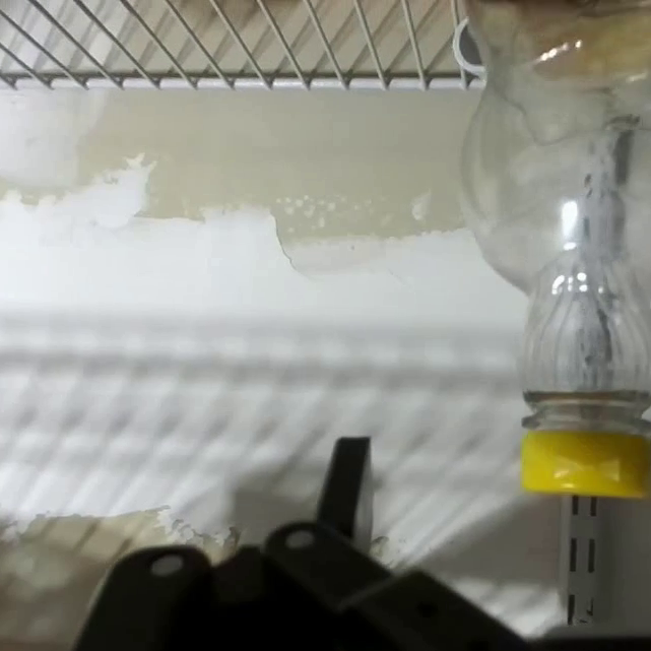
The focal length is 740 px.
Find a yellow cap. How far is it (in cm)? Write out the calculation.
Location: (577, 463)
Endpoints: (584, 494), (587, 431)
Apparent size = sqrt((587 - 584)^2 + (494 - 431)^2) = 63 px
Real size ≈ 1.8 cm
Depth = focal length * real size / apparent size = 740 * 1.8 / 63 = 21.1 cm
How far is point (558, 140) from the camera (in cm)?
23.1
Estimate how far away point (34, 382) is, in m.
0.490
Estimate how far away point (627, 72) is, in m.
0.225
